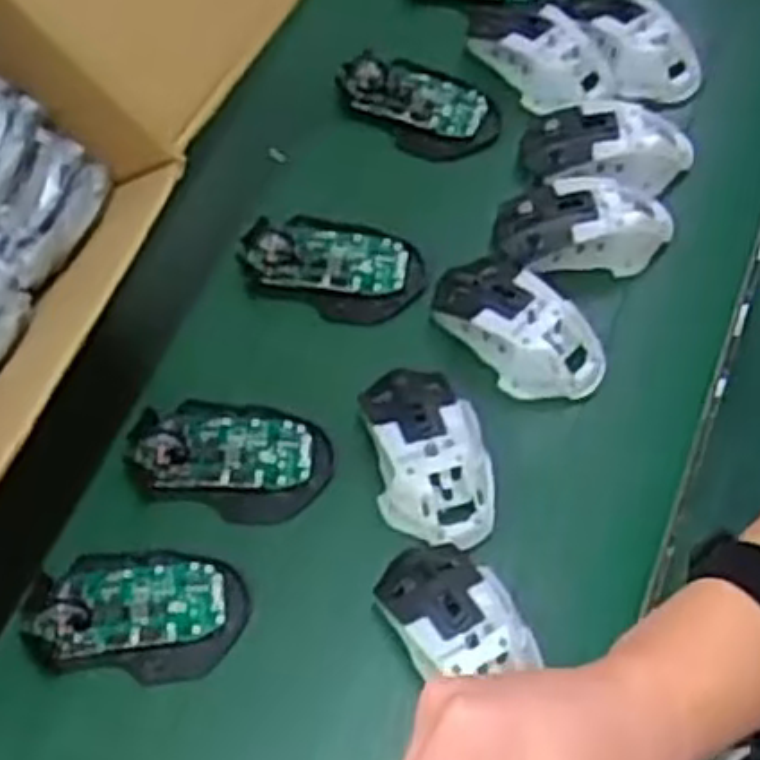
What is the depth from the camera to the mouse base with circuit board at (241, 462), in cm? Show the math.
Opposite edges: (127, 433), (328, 483)
Real span across the view: about 12.0 cm
Span in the image = sqrt((328 - 127)^2 + (483 - 433)^2) = 207 px
Focal length: about 1180 px
Distance from the camera = focal length * real span / span in the image = 1180 * 12.0 / 207 = 68.4 cm
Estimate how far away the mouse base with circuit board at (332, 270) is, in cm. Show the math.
Opposite edges: (238, 252), (425, 289)
Real span across the view: about 12.3 cm
Span in the image = sqrt((425 - 238)^2 + (289 - 252)^2) = 191 px
Distance from the camera = focal length * real span / span in the image = 1180 * 12.3 / 191 = 76.0 cm
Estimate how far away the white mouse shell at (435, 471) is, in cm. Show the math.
Opposite edges: (411, 368), (445, 547)
Real span across the view: about 10.5 cm
Span in the image = sqrt((445 - 411)^2 + (547 - 368)^2) = 182 px
Distance from the camera = focal length * real span / span in the image = 1180 * 10.5 / 182 = 68.1 cm
